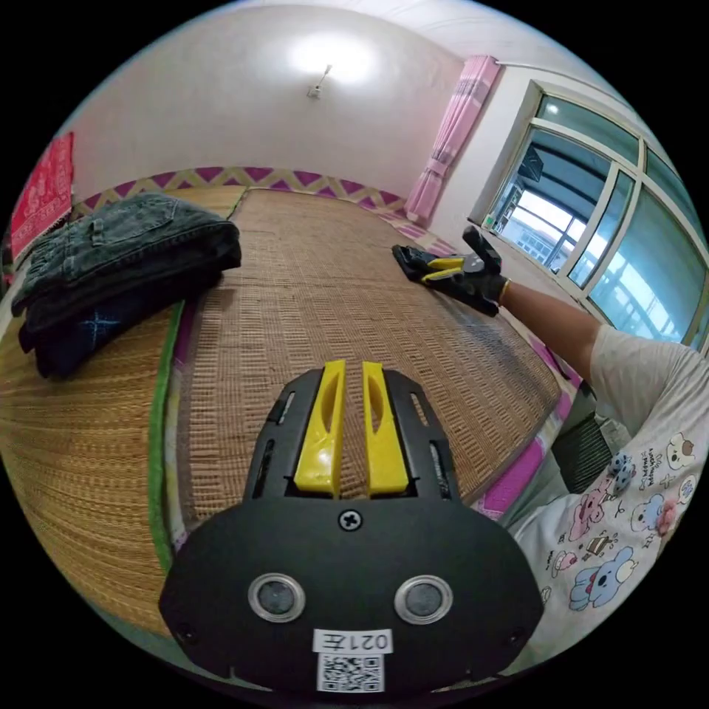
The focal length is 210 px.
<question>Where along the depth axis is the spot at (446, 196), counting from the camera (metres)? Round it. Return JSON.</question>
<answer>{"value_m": 1.63}</answer>
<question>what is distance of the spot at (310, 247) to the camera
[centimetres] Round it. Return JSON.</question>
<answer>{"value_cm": 63}</answer>
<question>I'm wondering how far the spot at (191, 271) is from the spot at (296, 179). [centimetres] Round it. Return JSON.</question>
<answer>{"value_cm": 195}</answer>
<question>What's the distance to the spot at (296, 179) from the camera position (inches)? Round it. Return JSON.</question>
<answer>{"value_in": 57}</answer>
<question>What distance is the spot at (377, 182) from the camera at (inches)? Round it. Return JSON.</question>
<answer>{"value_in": 68}</answer>
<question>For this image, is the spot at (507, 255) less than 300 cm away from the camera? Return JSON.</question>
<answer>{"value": true}</answer>
